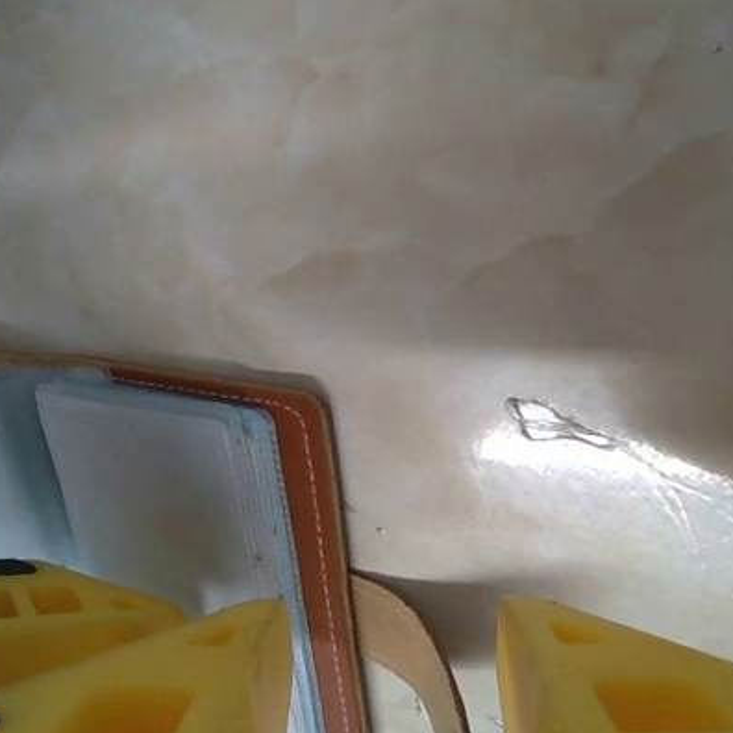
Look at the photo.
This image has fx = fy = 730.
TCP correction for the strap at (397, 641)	0.1 cm right, 4.7 cm down.
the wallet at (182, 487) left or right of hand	Left.
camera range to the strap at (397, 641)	15.2 cm.
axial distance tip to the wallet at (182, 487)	6.0 cm.
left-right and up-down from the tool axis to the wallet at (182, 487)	4.5 cm left, 2.0 cm down.
